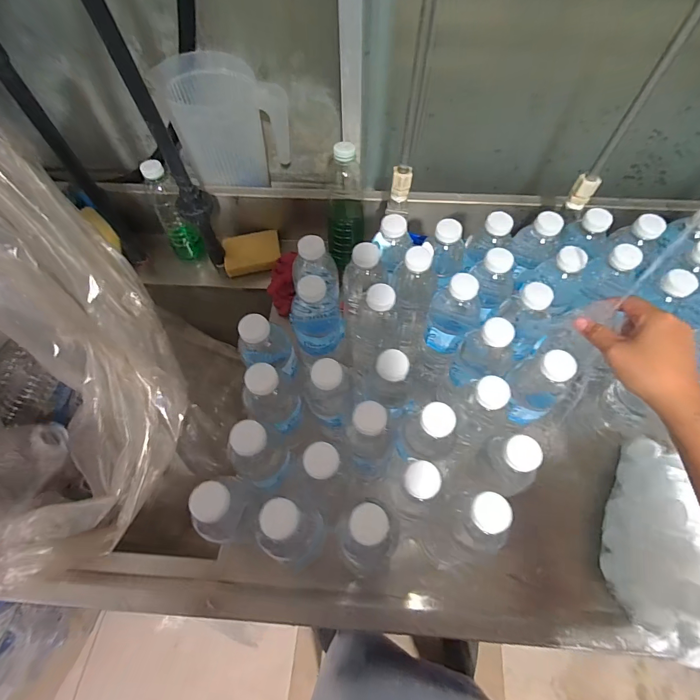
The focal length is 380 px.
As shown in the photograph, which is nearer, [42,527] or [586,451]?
[42,527]

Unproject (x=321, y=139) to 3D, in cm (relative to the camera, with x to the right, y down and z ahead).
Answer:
(-5.2, -38.4, 69.7)

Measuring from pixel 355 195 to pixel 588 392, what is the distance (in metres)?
0.476

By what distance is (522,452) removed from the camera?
0.337 m

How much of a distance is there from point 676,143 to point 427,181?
39.4 centimetres

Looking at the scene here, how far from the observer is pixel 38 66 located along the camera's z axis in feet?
1.950

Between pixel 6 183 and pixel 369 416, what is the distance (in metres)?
0.393

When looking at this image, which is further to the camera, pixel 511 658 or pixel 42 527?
pixel 511 658

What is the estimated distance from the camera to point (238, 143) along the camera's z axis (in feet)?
1.959

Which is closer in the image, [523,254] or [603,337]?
[603,337]

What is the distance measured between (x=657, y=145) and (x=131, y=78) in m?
0.774

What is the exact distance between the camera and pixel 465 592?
457 millimetres

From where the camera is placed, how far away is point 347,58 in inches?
21.37

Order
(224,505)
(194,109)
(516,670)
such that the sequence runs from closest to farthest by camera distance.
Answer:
(224,505) → (194,109) → (516,670)

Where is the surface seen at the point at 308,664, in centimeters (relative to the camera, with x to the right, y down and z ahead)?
(-12.5, 93.8, 113.8)

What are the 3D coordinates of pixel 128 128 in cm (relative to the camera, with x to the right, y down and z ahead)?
(-41.6, -41.6, 71.8)

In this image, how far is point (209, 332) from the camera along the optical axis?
0.771 meters

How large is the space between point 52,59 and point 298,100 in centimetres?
38.1

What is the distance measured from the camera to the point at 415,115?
443 millimetres

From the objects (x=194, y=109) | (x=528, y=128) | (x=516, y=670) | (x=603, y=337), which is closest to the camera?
(x=603, y=337)

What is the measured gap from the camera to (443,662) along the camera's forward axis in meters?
1.094

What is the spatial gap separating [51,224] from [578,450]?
68.6 cm

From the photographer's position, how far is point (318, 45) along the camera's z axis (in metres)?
0.559
